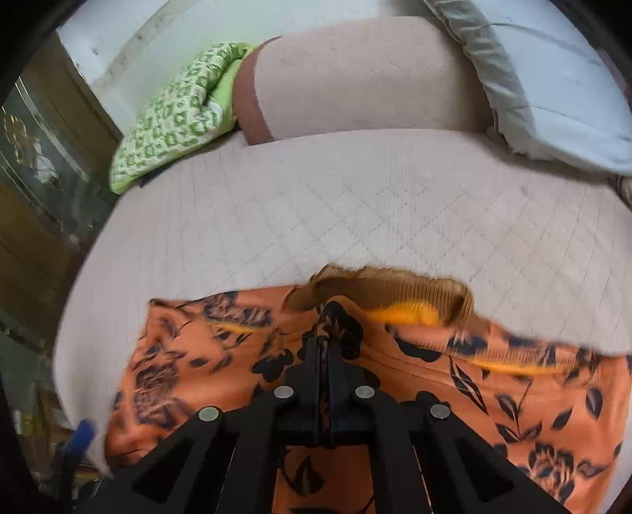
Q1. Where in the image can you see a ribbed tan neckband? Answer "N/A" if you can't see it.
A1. 395,289

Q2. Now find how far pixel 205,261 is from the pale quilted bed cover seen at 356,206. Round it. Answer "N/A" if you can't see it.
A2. 20 centimetres

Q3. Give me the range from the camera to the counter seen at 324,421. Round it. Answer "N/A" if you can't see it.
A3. N/A

